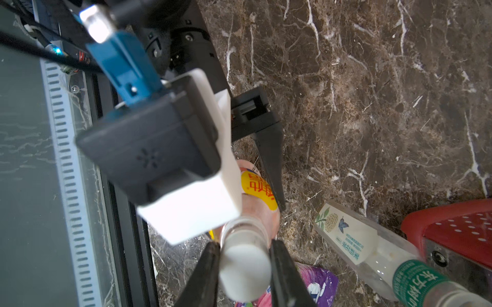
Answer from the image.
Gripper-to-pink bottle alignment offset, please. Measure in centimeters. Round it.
0 centimeters right; 1 centimeter up

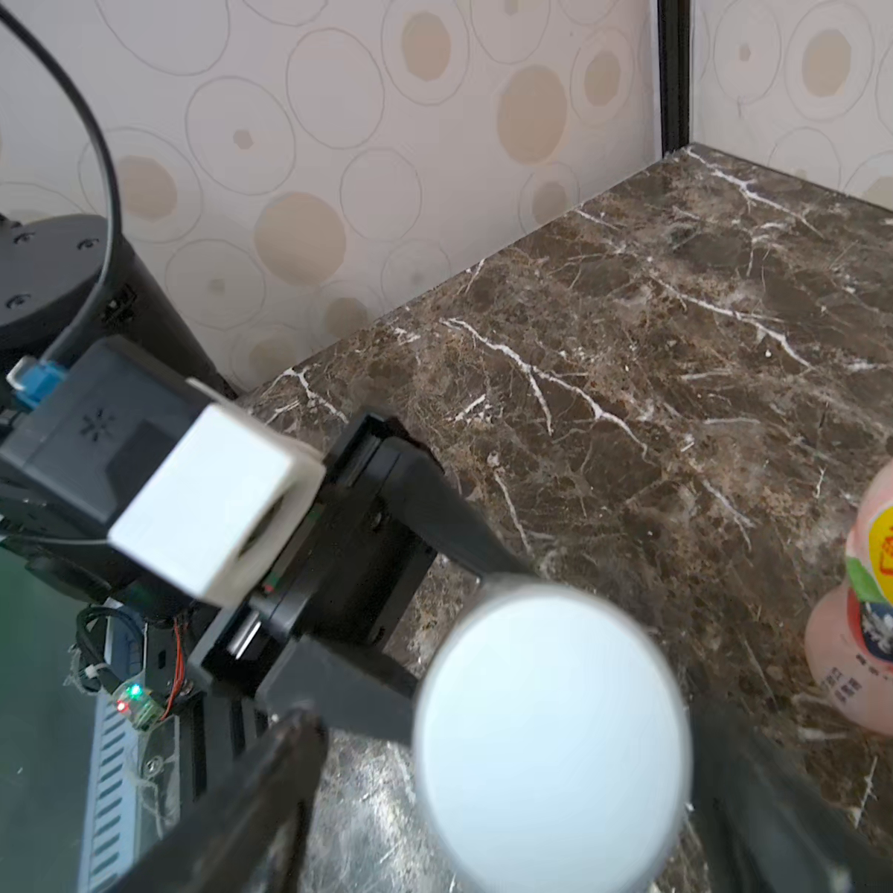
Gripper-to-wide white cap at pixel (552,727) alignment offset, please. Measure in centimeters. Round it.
1 centimeter right; 3 centimeters up

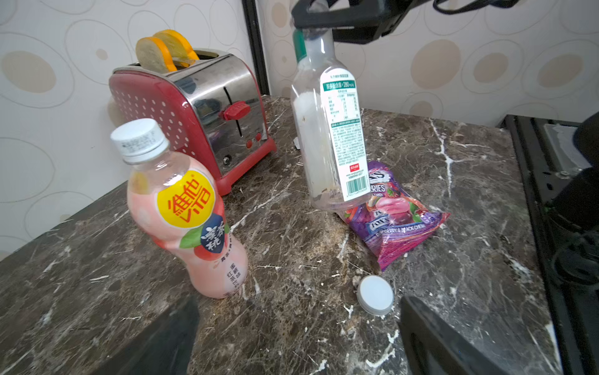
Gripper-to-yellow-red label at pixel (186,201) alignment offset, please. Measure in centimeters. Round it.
9 centimeters left; 0 centimeters up

